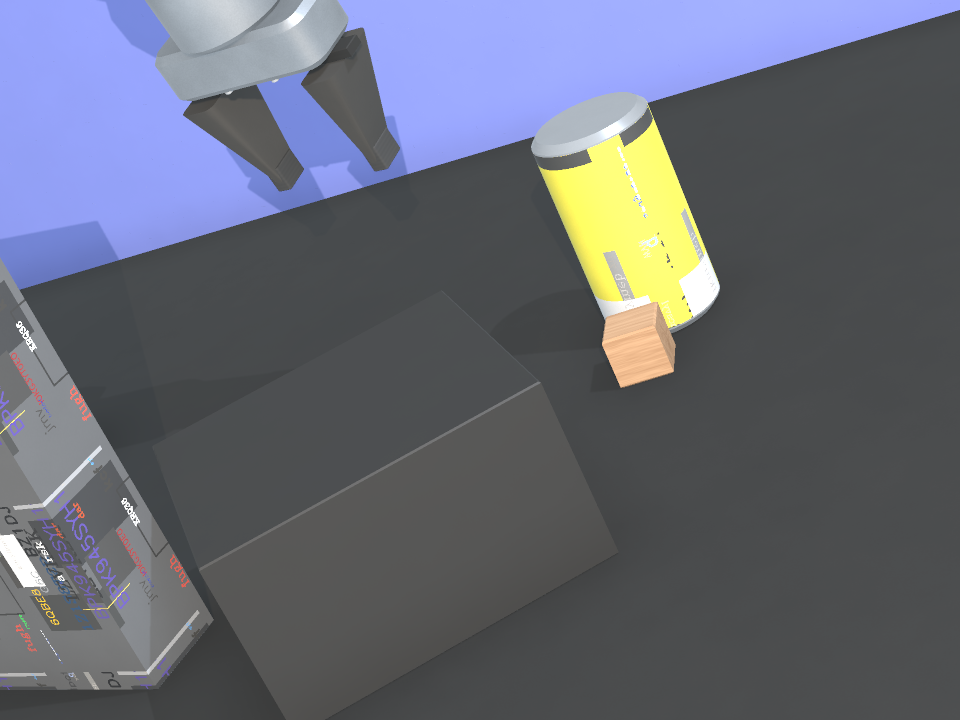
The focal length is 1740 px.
Does the can @ (x=625, y=209) sit beyond the 20 in mark from the camera?
=> yes
What's the spatial distance between the can @ (x=625, y=209) and the cube @ (x=639, y=344)? Use a full sentence.
=> The Euclidean distance from the can @ (x=625, y=209) to the cube @ (x=639, y=344) measures 2.8 in.
Which of the point at (x=553, y=536) and the cube @ (x=639, y=344) is at the front, depth-wise? Use a full sentence.
=> Of the point at (x=553, y=536) and the cube @ (x=639, y=344), the shallower in depth is the point at (x=553, y=536).
How far away from the viewer does the point at (x=484, y=441) sit? Use a full sentence.
=> By my estimate, the point at (x=484, y=441) is 29.2 in from the camera.
How far is the point at (x=98, y=82) from where the picture was taken? Tell me briefly.
=> The scene depth at the point at (x=98, y=82) is 55.5 in.
Calculate the distance from the point at (x=45, y=424) to the point at (x=553, y=536). Use a full sentence.
=> The actual distance between the point at (x=45, y=424) and the point at (x=553, y=536) is close to 9.4 in.
